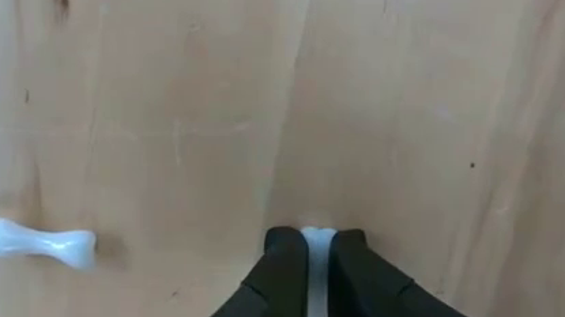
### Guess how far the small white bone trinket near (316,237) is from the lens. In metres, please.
0.089 m.

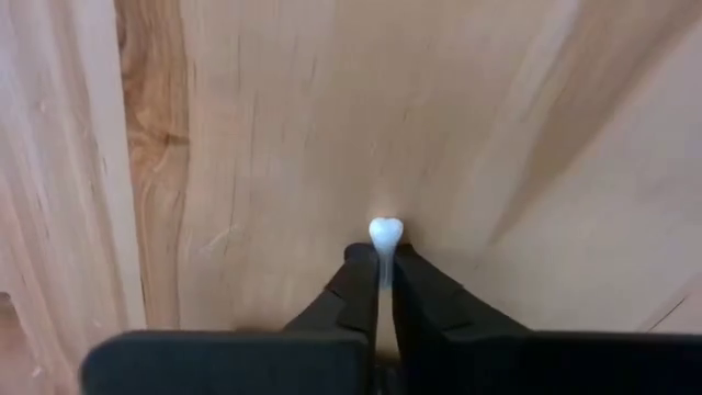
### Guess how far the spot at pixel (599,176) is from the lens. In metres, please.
0.092 m.

